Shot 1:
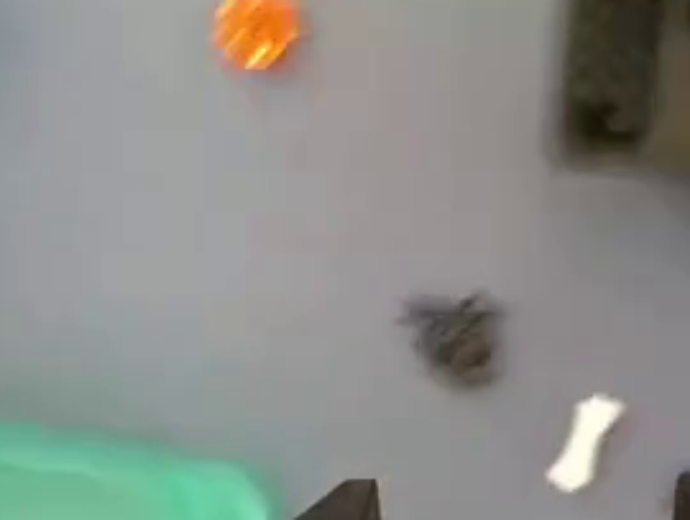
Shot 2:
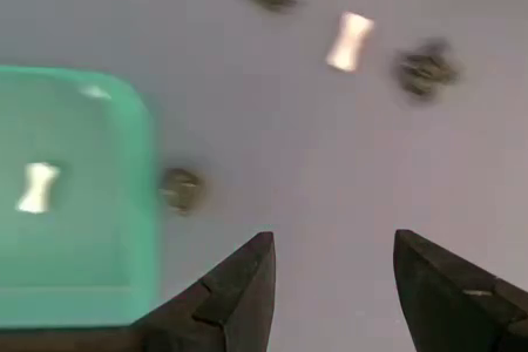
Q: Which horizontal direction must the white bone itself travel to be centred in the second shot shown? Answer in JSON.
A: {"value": "right"}
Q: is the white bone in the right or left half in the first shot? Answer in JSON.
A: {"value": "right"}
